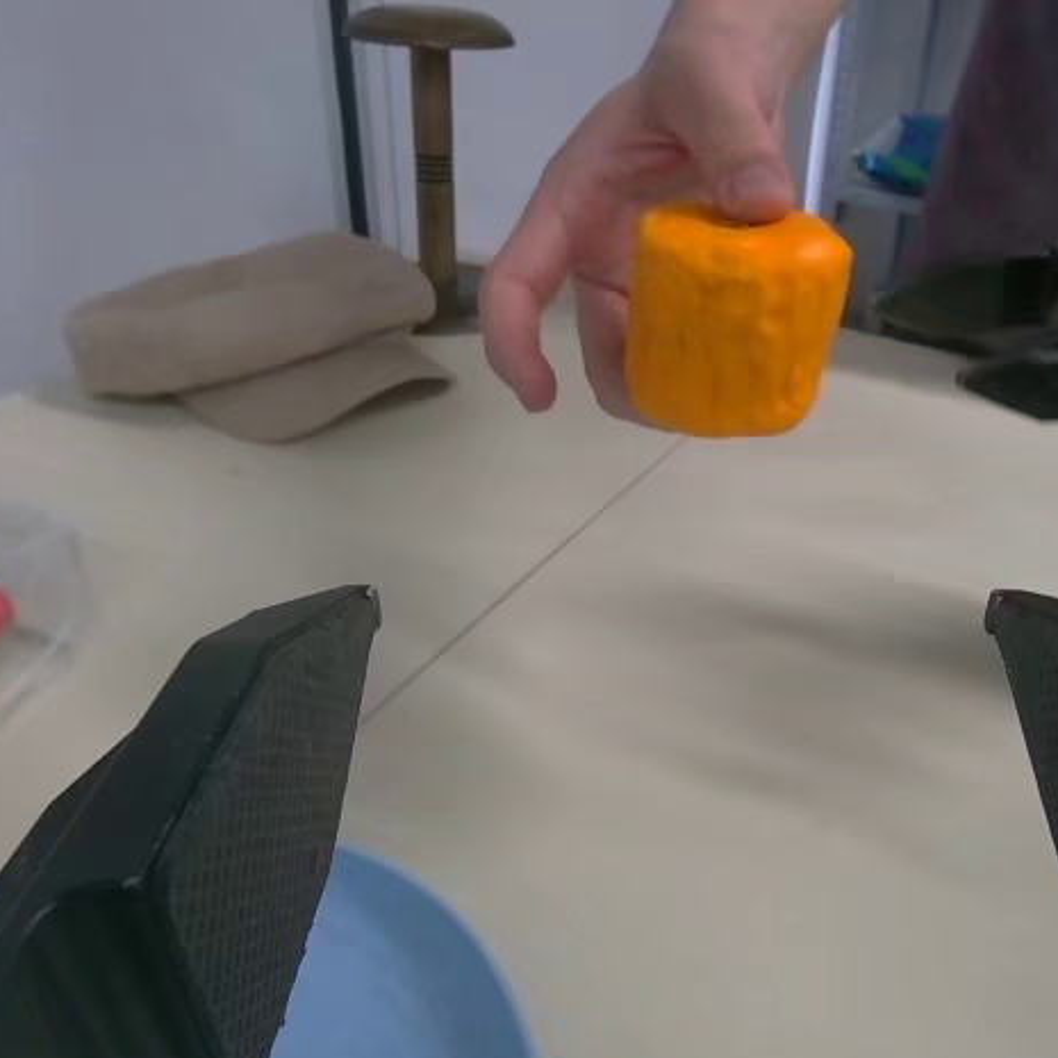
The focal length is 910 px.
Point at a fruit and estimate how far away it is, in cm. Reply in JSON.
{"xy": [736, 317], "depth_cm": 22.2}
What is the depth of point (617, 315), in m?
0.290
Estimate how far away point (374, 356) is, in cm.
56.4
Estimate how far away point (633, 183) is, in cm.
27.9
